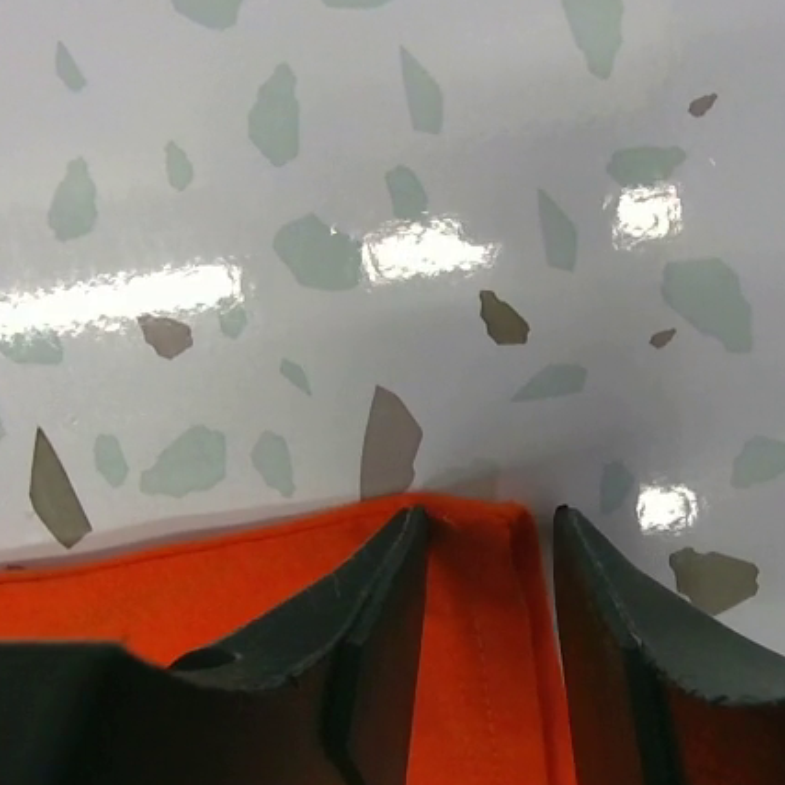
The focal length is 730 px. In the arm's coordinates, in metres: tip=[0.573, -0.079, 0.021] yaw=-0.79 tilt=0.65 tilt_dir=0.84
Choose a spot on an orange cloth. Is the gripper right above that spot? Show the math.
Orange cloth: pixel (489, 784)
Spot straight below the gripper: (487, 524)
Error right in the picture ≈ 0.000 m
Error up in the picture ≈ -0.066 m
Picture right, in the arm's axes = (cos(yaw), sin(yaw)) = (cos(-0.79), sin(-0.79)) = (0.704, -0.710)
Picture up, in the arm's axes = (-sin(yaw), cos(yaw)) = (0.710, 0.704)
Move = error right × picture right + error up × picture up = 0.000 × (0.704, -0.710) + (-0.066) × (0.710, 0.704) = (-0.047, -0.046) m
Target = tip + move = (0.573, -0.079) + (-0.047, -0.046) = (0.526, -0.125) m
Length of the move = √((-0.047)² + (-0.046)²) = 0.066 m
Lined up (within 0.02 m)? 0.066 ≥ 0.02, so no
